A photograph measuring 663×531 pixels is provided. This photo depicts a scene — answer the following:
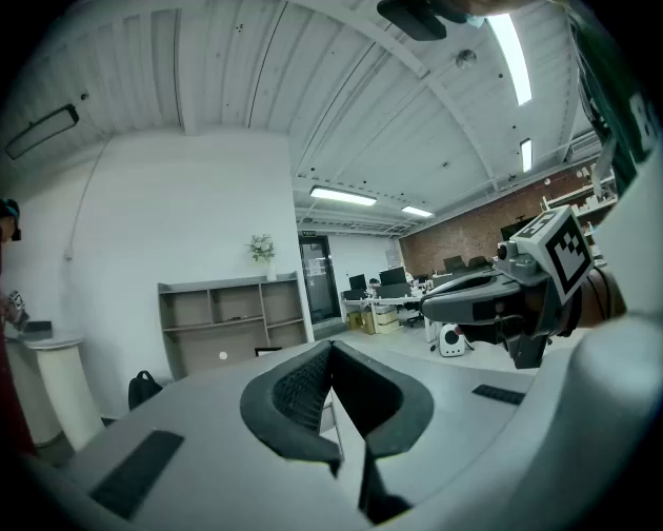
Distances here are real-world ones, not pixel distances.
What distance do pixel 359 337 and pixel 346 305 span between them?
1292 mm

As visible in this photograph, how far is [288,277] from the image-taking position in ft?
3.824

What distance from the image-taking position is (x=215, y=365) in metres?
0.817

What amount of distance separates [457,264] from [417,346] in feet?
9.704

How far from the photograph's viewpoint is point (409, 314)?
12.873 ft

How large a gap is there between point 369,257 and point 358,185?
9.364 feet

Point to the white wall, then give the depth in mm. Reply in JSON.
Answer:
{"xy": [193, 207], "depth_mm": 932}

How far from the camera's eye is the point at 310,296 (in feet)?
13.833

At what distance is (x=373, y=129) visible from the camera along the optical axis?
1660 mm

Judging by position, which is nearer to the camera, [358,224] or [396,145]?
[396,145]

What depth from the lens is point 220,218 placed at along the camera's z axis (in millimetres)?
1028

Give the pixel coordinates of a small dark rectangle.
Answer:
(269, 351)

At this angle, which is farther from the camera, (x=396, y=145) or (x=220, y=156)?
(x=396, y=145)

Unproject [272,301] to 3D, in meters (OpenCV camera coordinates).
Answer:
(-0.431, 0.264, 1.100)

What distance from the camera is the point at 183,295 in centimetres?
80.9

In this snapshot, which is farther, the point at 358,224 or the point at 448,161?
the point at 358,224

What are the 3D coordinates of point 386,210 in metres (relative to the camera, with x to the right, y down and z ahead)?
(1.544, -1.547, 4.189)

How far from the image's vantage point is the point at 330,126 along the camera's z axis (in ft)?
5.164

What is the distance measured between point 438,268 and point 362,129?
492.6 centimetres
